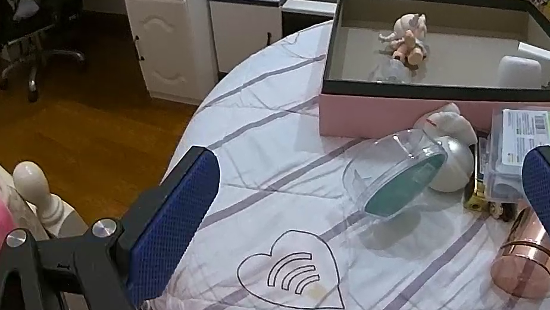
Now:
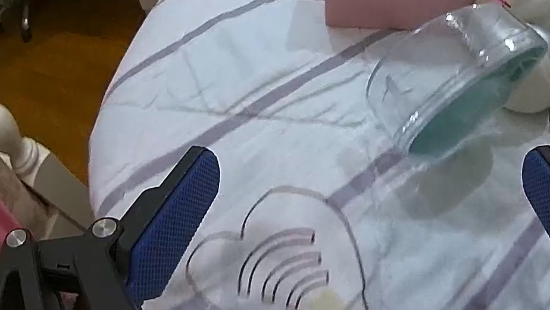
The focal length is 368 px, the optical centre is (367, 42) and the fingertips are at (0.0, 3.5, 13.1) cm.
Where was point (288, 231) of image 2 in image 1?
[296, 253]
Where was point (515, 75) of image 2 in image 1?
[432, 169]
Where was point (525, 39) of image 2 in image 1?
[435, 148]
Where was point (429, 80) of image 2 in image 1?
[374, 173]
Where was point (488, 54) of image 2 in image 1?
[414, 157]
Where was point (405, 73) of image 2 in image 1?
[368, 167]
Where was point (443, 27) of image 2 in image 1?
[391, 140]
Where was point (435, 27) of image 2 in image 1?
[386, 141]
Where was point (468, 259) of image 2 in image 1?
[399, 272]
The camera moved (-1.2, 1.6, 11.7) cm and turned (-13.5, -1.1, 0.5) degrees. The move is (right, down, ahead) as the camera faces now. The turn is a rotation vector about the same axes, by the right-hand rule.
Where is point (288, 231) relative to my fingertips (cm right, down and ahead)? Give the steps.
Match in image 1: (296, 253)
Lens distortion: too large to triangulate
Depth ≈ 12.3 cm
Right of the camera ≈ -3.0 cm
Down from the camera ≈ 7.1 cm
Offset = (right, down, depth) - fingertips = (-3.0, 7.1, 12.3) - (0.0, 3.5, 13.1) = (-3.0, 3.6, -0.8) cm
Between the fingers? no
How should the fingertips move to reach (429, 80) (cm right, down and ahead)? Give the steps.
Match in image 1: (374, 173)
Lens distortion: small
Without the rotation = (374, 173) rotated by (13.5, 1.1, -0.5) degrees = (381, 81)
Shift in x = 381 - 429 = -48 px
Pixels from centre = 381 - 367 = 14 px
Depth = (focal length · move right - pixels from centre · move ahead) / shift = (368 · (-1.2) - 14 · 11.7) / (-48) = (-441.6 - 163.8) / (-48) = -605.4 / (-48) = 12.6 cm
Right of the camera = (x - centre x) · depth / focal length = (429 - 367) · 12.6 / 368 = 2.1 cm
Down from the camera = (y - centre y) · depth / focal length = (80 - 42) · 12.6 / 368 = 1.3 cm
Offset = (right, down, depth) - fingertips = (2.1, 1.3, 12.6) - (0.0, 3.5, 13.1) = (2.1, -2.2, -0.5) cm
Between the fingers? no
